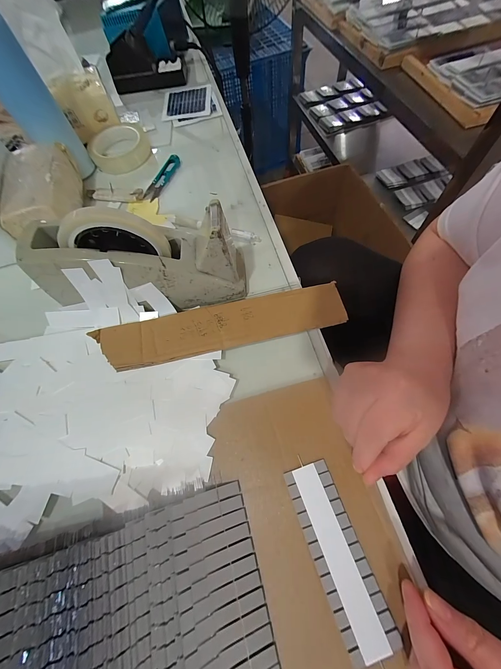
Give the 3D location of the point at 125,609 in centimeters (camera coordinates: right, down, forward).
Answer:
(-8.3, 18.2, 16.8)

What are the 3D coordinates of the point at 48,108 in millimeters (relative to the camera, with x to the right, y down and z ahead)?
(-291, -325, 366)

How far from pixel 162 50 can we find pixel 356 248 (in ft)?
2.014

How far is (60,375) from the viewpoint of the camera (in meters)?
0.280

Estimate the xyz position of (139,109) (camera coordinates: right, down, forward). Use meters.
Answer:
(-0.220, -0.447, 0.504)

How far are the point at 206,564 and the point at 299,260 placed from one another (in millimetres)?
344

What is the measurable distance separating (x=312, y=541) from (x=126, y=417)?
0.199 m

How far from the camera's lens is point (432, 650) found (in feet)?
0.497

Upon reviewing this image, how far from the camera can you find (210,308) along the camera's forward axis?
290 millimetres

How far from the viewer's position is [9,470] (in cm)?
24.8

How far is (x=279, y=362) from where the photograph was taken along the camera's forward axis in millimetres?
285

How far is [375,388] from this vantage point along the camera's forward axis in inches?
7.86

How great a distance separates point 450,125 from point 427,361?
654mm

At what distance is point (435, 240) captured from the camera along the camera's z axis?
0.309 metres

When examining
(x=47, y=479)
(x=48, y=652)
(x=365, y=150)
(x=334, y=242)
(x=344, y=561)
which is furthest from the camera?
(x=365, y=150)

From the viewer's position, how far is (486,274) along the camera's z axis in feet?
0.715

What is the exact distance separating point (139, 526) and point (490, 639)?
23.6 cm

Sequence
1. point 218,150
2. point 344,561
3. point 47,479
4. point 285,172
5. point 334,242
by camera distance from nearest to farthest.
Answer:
point 344,561 < point 47,479 < point 334,242 < point 218,150 < point 285,172

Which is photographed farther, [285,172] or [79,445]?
[285,172]

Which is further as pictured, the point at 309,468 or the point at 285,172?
the point at 285,172

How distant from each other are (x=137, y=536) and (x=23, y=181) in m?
0.449

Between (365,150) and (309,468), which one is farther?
(365,150)

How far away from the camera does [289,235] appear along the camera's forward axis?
93.4cm
